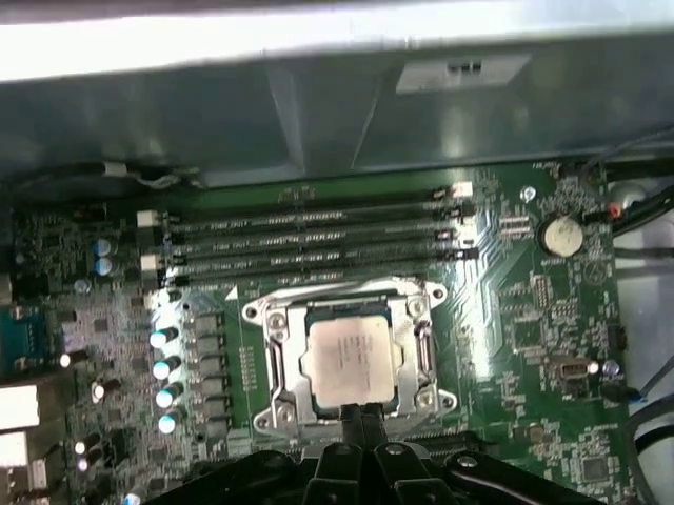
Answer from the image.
In reality, the coin battery at x=559, y=236 is 2.4 centimeters wide.
The z-distance from the camera to the coin battery at x=559, y=236 is 21.1 centimeters.
The actual distance between the cpu at x=351, y=359 and the coin battery at x=559, y=236 is close to 12.3 centimeters.
